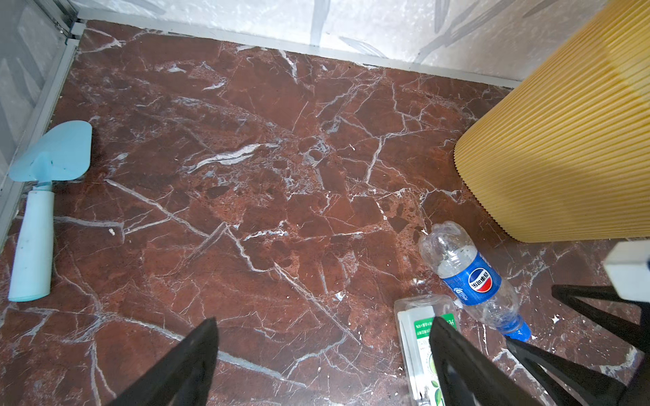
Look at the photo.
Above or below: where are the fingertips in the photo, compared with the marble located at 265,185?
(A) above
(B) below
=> B
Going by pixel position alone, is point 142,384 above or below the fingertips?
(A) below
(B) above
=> A
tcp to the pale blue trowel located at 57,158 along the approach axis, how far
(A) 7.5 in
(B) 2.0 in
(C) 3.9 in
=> A
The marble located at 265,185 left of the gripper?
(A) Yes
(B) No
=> A
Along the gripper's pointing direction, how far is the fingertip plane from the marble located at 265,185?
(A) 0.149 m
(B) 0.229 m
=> B
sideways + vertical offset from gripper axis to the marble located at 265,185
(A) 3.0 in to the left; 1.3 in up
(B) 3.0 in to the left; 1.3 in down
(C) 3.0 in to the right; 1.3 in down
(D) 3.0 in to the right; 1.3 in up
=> B
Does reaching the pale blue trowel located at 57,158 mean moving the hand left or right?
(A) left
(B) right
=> A
